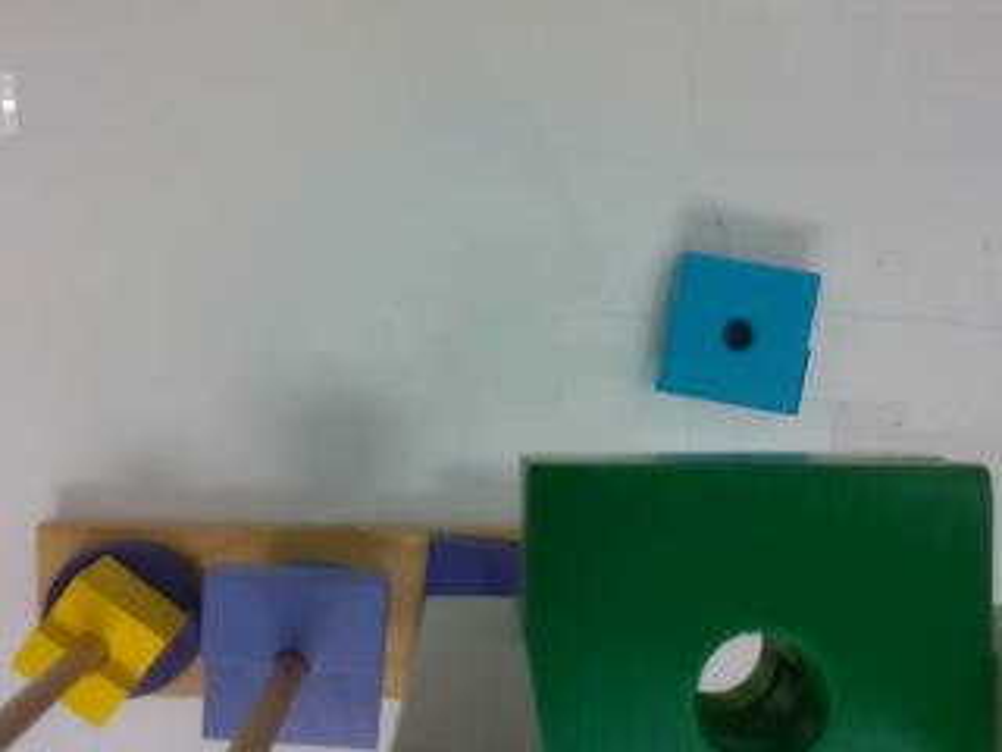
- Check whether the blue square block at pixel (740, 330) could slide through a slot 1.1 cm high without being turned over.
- no
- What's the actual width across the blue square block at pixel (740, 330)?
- about 6.6 cm
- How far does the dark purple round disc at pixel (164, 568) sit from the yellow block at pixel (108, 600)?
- about 3.4 cm
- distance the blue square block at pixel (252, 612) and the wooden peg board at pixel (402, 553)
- about 9.2 cm
